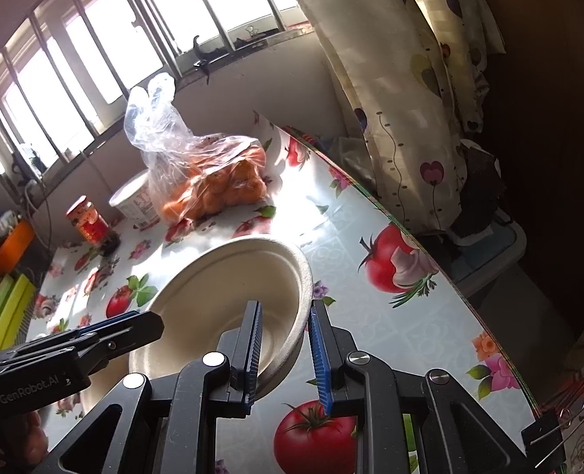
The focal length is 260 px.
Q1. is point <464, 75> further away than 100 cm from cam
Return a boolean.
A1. False

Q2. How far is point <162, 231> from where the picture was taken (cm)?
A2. 45.1 cm.

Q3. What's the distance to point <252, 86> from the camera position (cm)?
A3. 56.2 cm.

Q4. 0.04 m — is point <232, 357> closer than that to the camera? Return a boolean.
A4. False

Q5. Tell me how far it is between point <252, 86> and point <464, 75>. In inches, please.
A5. 22.3 in.

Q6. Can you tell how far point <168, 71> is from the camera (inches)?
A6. 20.8 in.

